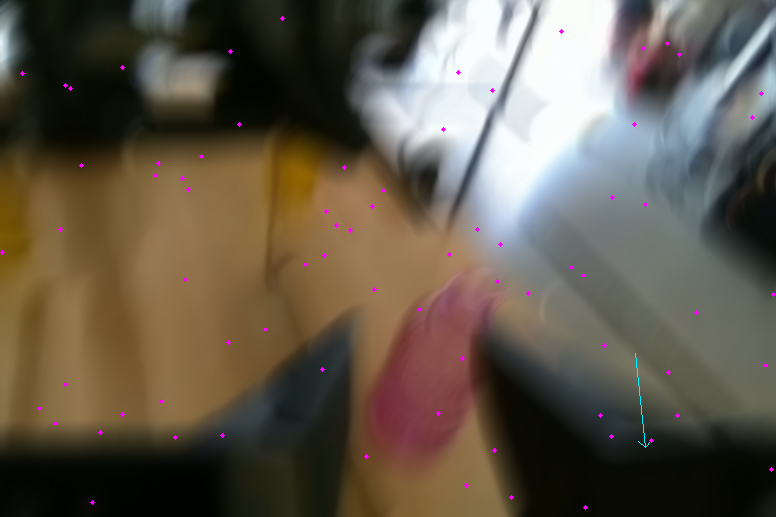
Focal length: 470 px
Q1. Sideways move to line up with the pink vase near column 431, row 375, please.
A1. right 2.1 centimetres

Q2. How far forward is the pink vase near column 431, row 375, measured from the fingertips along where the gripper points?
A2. approximately 13.0 centimetres

